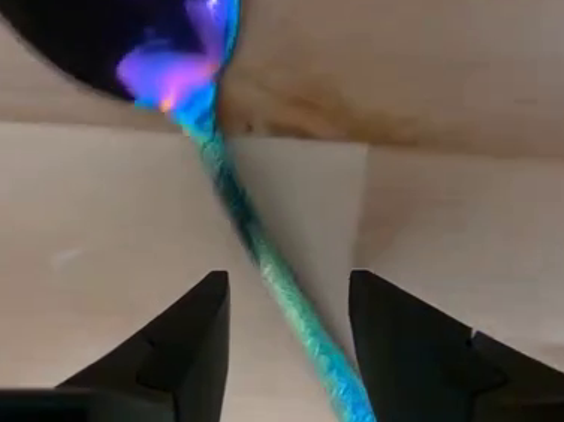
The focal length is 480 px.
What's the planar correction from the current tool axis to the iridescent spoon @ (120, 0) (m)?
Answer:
left by 0.036 m, up by 0.060 m
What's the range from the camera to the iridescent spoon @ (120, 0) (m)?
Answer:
about 0.093 m
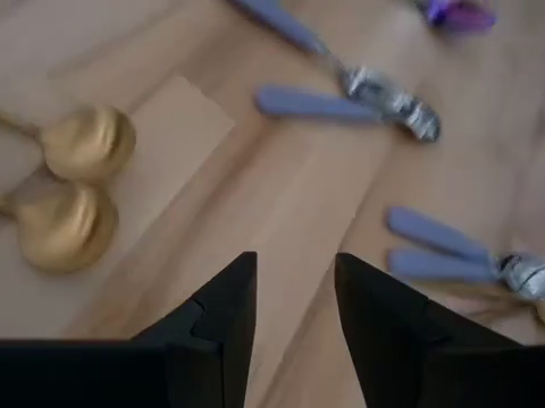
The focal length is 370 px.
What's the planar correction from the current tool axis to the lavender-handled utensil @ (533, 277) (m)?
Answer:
right by 0.192 m, down by 0.089 m
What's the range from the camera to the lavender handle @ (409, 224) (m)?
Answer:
about 0.247 m
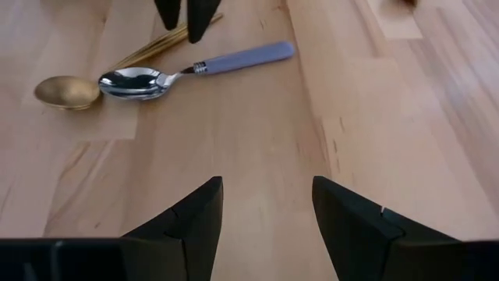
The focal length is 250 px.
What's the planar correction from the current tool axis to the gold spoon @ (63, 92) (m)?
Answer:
left by 0.148 m, up by 0.025 m
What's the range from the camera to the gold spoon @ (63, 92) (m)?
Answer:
about 0.186 m
